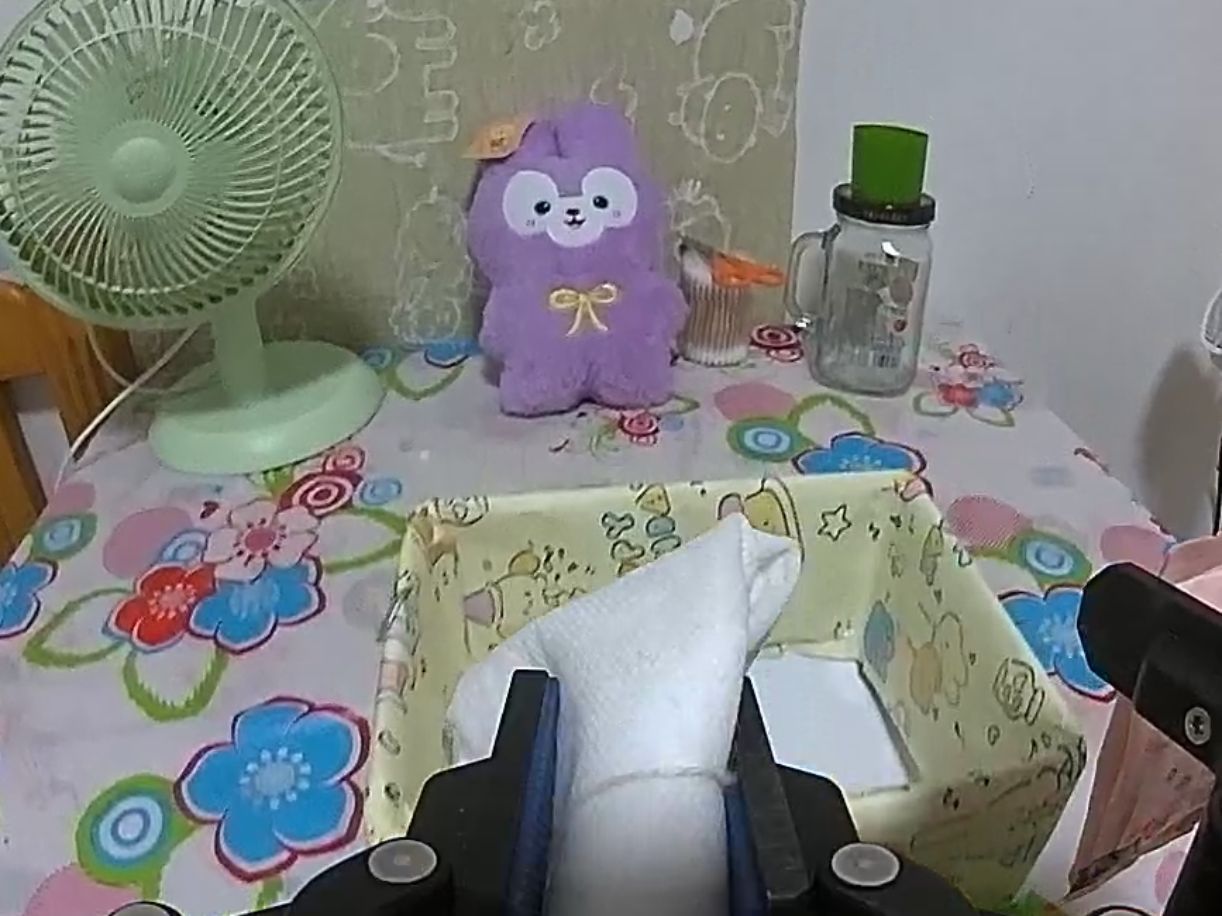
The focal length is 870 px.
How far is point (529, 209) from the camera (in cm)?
56.0
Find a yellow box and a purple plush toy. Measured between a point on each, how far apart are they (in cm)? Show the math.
Yellow box: at (891, 598), depth ≈ 33.2 cm
Purple plush toy: at (570, 223), depth ≈ 55.7 cm
Gap in the image plane ≈ 25.7 cm
Depth gap = 55.7 - 33.2 = 22.5 cm
Straight-line distance = sqrt(gap in the image plane^2 + depth gap^2) = sqrt(25.7^2 + 22.5^2) = 34.2 cm
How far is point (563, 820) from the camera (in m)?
0.09
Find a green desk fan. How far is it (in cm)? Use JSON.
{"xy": [155, 172], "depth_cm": 37.5}
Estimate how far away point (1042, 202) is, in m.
0.69
